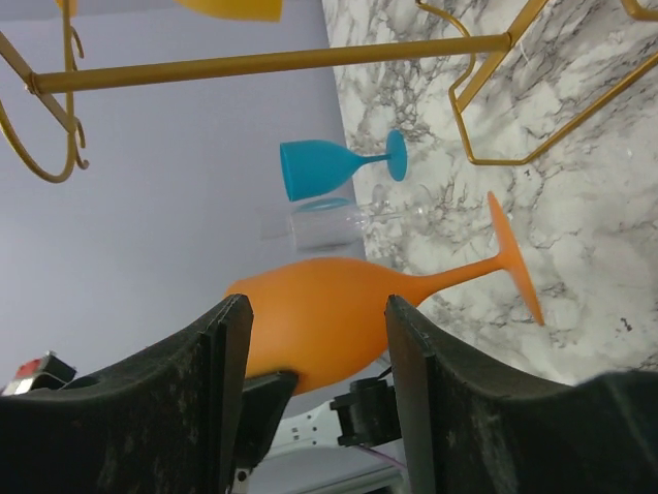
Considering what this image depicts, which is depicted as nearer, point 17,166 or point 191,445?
point 191,445

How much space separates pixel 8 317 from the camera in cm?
75.7

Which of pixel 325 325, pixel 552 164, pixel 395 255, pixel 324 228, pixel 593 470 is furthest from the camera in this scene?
pixel 395 255

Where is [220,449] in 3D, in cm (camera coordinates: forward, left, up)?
(10.6, 2.9, -5.3)

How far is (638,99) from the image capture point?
0.771 ft

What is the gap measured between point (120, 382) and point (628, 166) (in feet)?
0.965

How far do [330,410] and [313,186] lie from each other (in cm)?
30.9

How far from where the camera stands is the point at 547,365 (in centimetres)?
35.0

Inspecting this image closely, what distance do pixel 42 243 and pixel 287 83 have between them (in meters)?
0.582

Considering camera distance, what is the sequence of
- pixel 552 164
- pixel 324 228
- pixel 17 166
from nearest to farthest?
1. pixel 552 164
2. pixel 324 228
3. pixel 17 166

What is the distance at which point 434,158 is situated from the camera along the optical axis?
0.487 meters

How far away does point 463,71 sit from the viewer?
0.400 m

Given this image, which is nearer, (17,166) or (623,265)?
(623,265)

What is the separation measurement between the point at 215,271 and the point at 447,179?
0.528 m

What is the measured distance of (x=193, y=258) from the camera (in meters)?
0.816

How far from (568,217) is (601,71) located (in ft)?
0.331

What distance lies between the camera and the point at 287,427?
0.569m

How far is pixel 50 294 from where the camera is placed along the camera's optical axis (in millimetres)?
770

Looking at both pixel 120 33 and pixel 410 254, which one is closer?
pixel 410 254

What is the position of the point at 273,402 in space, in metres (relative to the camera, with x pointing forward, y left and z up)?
(0.232, 0.032, -0.089)

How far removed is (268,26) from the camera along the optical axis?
867 millimetres

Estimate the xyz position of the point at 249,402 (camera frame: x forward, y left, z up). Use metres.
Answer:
(0.231, 0.046, -0.089)

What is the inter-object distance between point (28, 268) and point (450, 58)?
32.08 inches
